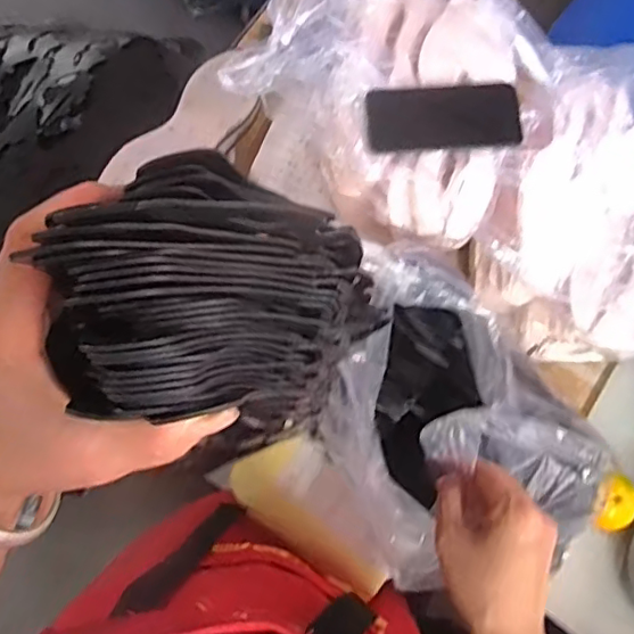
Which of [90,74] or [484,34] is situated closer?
[484,34]

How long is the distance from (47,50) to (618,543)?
1239 millimetres

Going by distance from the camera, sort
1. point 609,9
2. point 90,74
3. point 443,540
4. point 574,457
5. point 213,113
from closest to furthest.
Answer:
point 443,540
point 574,457
point 213,113
point 90,74
point 609,9

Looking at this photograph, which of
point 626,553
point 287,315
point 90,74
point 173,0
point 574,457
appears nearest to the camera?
point 287,315

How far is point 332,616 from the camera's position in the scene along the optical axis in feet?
1.686

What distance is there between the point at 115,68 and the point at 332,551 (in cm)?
95.2

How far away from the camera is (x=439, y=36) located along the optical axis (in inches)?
27.20

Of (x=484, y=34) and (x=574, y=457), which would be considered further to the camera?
(x=484, y=34)

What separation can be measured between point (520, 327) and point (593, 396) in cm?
10.7

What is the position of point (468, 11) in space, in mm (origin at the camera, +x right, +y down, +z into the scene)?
(172, -345, 684)

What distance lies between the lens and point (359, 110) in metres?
0.669

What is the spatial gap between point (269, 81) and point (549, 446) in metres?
0.462

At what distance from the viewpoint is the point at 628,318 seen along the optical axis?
25.52 inches

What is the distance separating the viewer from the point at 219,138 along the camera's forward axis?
73.5 cm

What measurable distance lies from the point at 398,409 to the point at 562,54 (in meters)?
0.446

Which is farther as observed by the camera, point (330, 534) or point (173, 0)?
point (173, 0)

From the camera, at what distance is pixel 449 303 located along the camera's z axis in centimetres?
58.6

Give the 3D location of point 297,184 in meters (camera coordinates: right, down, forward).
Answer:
(-0.024, -0.167, 0.783)

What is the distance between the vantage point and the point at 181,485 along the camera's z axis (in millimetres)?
1221

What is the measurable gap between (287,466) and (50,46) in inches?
38.85

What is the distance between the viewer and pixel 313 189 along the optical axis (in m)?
0.787

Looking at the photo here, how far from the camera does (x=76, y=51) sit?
3.919 feet

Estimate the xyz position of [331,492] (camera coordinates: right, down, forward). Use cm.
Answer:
(1.5, 17.6, 68.6)
